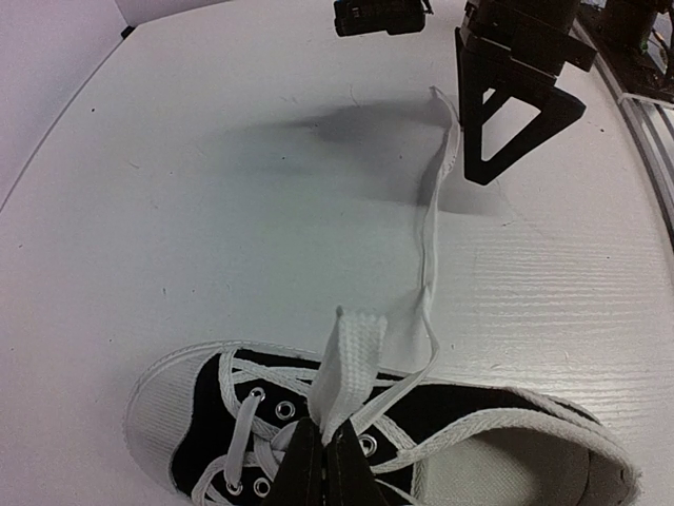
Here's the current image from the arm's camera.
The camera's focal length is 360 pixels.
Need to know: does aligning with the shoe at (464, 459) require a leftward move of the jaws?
No.

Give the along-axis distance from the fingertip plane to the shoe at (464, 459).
1.5 centimetres.

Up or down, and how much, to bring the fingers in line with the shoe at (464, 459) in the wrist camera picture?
5.2 centimetres down.

